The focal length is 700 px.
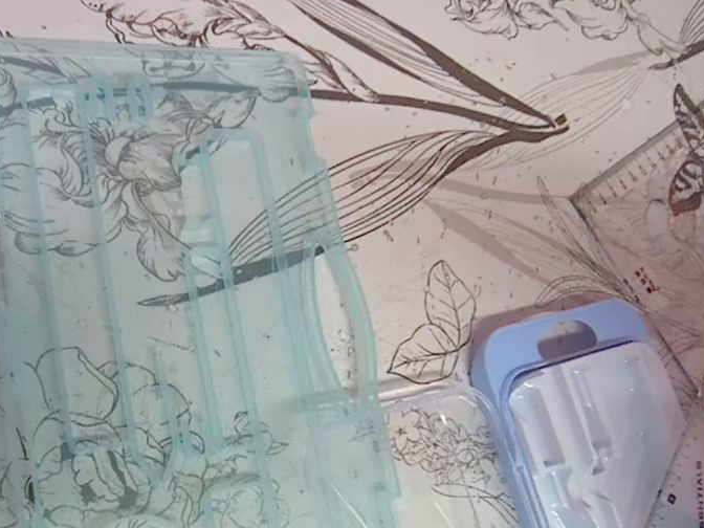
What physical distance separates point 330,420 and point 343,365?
0.025 metres

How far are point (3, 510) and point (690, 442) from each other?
336mm

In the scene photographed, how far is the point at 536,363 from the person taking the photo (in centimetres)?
36.1

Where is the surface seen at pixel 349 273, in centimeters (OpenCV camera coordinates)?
(-0.4, 0.6, 33.6)

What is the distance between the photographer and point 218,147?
1.083 feet

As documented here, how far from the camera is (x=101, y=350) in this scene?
26.8cm

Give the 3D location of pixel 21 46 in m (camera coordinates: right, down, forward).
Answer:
(-0.144, -0.088, 0.303)

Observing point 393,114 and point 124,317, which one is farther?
point 393,114

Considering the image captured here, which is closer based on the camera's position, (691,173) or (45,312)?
(45,312)

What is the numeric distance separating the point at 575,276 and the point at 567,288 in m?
0.010

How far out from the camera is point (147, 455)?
260mm

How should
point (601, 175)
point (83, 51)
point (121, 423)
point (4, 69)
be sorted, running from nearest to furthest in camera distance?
point (121, 423), point (4, 69), point (83, 51), point (601, 175)

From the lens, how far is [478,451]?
0.329 meters

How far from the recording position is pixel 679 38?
0.520 metres

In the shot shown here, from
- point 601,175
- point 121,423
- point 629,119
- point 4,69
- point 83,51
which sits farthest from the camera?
point 629,119

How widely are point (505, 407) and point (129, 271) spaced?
0.599 feet

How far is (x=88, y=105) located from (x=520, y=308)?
0.741 ft

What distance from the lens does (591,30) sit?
1.585 feet

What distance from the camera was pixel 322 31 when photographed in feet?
1.265

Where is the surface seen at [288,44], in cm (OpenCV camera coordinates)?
(-3.5, -10.0, 37.2)

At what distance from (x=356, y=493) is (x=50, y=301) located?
0.483 ft

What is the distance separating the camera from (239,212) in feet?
1.057

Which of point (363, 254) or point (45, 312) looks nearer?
point (45, 312)
